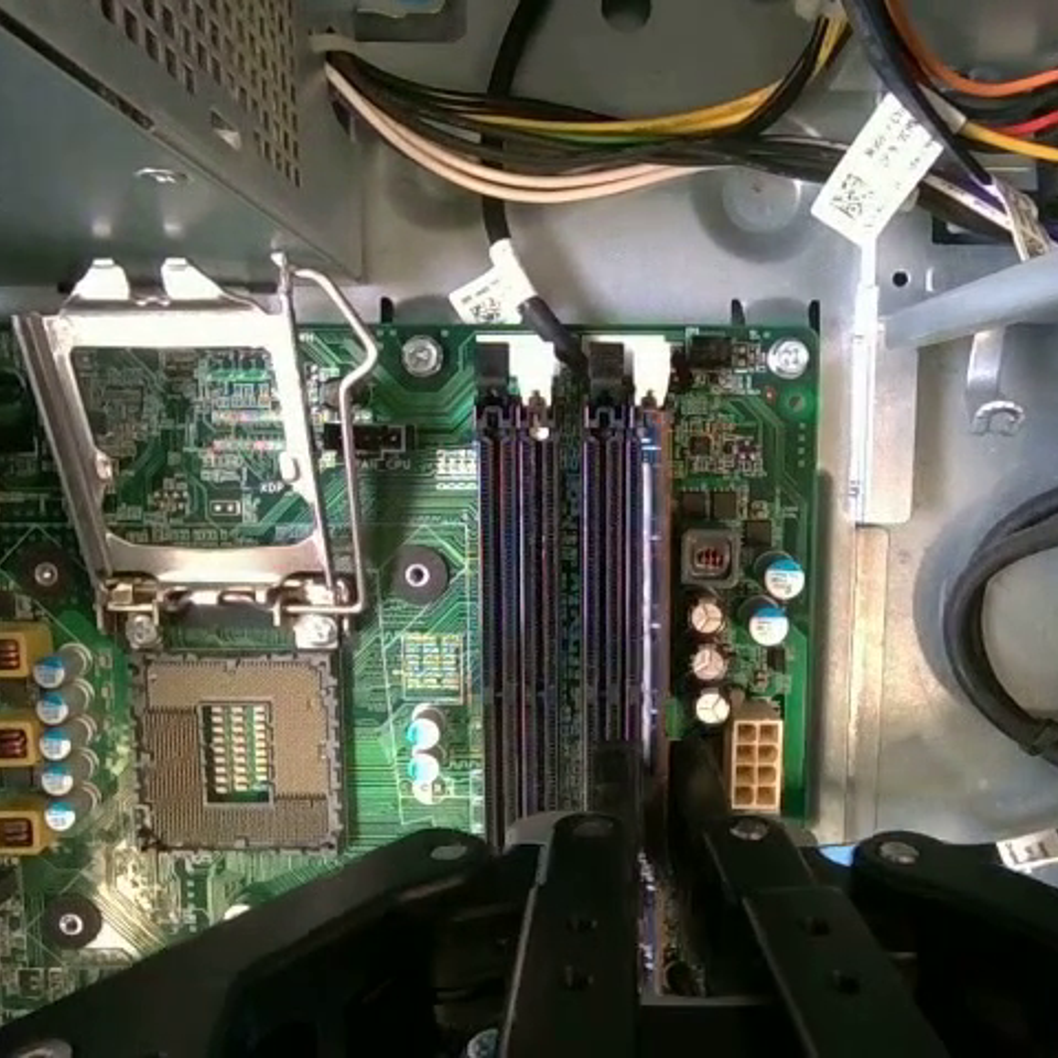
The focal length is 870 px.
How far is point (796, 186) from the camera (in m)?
0.179
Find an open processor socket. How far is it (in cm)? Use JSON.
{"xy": [241, 739], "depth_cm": 17.8}
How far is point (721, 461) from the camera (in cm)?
17.5
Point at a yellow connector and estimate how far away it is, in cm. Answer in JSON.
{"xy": [757, 763], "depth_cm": 17.1}
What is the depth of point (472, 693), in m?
0.179
